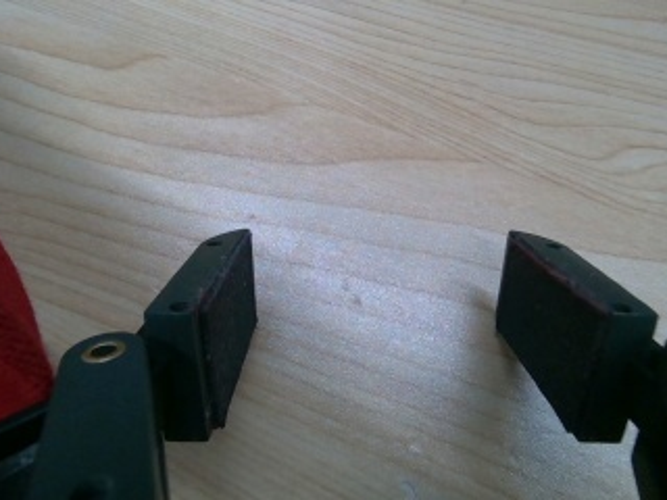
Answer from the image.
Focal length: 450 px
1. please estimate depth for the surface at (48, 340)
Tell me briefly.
Its depth is about 107 mm.
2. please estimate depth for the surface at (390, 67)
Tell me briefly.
Its depth is about 148 mm.
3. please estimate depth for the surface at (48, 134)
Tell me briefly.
Its depth is about 136 mm.
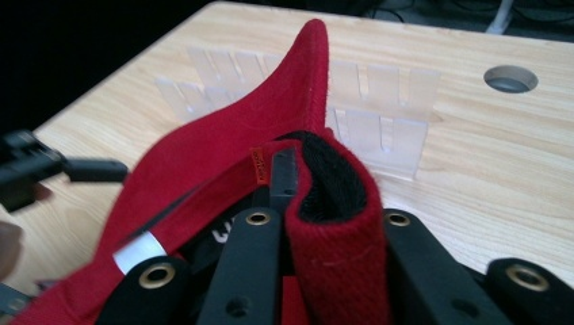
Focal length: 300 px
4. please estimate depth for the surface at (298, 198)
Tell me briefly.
Its depth is about 78 mm.
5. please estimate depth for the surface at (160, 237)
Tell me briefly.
Its depth is about 122 mm.
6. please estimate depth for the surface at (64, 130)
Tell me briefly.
Its depth is about 419 mm.
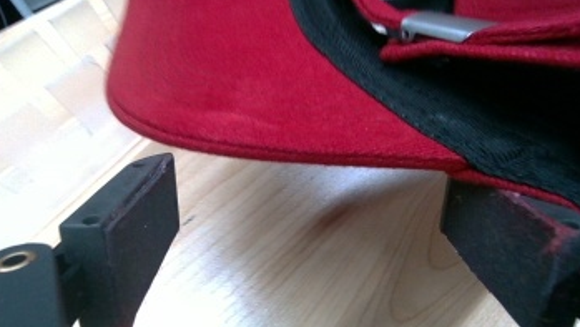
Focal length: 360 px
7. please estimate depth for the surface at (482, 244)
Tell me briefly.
Its depth is about 85 mm.
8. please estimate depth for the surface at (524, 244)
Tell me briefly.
Its depth is about 73 mm.
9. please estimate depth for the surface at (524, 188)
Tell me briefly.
Its depth is about 80 mm.
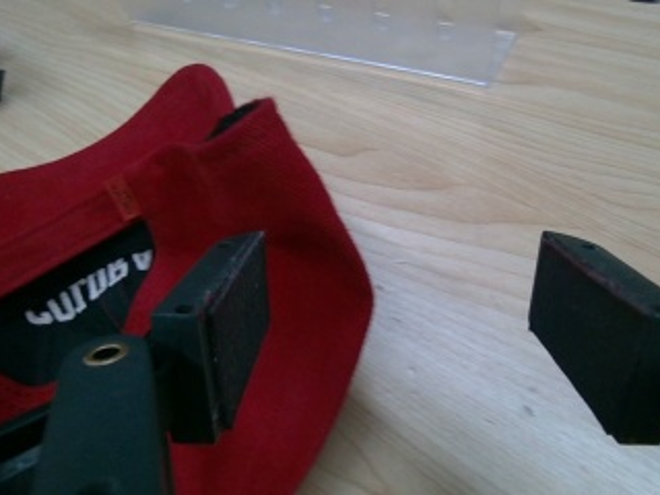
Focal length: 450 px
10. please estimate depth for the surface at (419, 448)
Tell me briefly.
Its depth is about 146 mm.
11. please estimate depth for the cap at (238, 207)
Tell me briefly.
Its depth is about 169 mm.
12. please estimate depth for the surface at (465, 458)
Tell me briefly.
Its depth is about 142 mm.
